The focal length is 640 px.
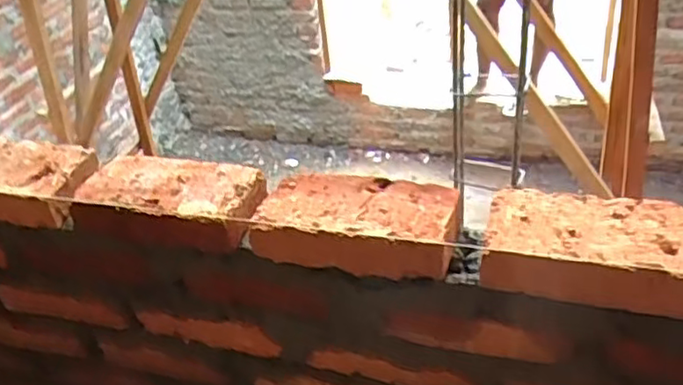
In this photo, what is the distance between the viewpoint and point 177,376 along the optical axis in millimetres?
832

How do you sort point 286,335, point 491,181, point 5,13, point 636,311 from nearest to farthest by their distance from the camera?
point 636,311
point 286,335
point 491,181
point 5,13

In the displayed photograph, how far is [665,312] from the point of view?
0.542m

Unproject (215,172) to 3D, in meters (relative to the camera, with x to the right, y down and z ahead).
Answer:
(-0.137, -0.022, 0.705)

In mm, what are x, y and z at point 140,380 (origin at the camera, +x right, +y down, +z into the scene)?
(-270, 252, 865)

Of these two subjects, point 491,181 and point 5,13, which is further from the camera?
point 5,13

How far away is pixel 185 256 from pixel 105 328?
0.221 meters

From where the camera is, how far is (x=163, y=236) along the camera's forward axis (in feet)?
2.216

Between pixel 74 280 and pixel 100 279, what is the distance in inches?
1.61

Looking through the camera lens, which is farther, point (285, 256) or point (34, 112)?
point (34, 112)

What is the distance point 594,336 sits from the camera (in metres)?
0.579

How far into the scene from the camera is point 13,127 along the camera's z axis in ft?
8.093

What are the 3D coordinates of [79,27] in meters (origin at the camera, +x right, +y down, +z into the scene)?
(-0.939, -0.591, 2.318)

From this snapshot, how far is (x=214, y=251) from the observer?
663mm

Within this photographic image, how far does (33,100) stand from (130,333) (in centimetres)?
196.9

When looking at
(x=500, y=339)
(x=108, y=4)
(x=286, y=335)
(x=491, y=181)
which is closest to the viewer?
(x=500, y=339)

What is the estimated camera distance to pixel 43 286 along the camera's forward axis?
2.663ft

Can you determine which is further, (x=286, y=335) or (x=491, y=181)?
(x=491, y=181)

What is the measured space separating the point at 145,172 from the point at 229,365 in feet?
0.828

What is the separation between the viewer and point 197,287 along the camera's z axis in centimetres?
72.1

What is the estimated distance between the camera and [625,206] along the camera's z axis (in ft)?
1.927

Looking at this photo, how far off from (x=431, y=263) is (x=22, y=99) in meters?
2.315

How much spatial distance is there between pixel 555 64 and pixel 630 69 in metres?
0.277
